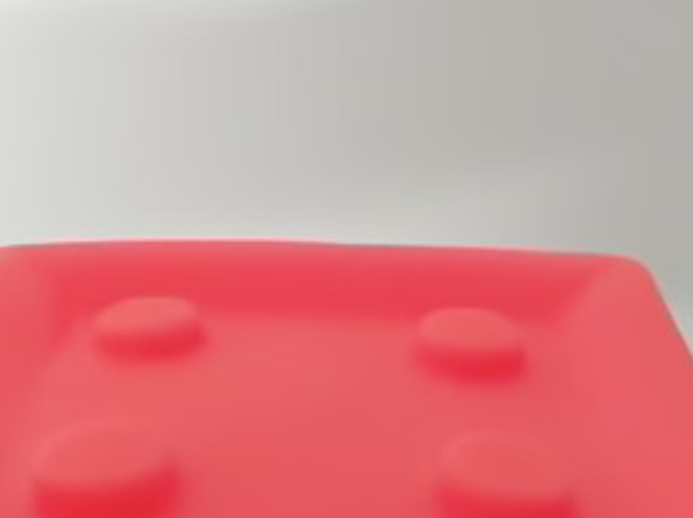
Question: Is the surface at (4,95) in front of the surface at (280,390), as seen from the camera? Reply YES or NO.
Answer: NO

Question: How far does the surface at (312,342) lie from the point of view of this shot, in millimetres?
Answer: About 94 mm.

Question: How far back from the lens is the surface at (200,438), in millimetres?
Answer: Looks like 81 mm.

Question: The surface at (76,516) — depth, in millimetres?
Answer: Close to 72 mm.

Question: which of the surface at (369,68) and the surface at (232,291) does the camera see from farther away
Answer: The more distant is the surface at (369,68).

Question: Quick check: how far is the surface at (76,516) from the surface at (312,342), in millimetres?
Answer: They're about 26 mm apart.

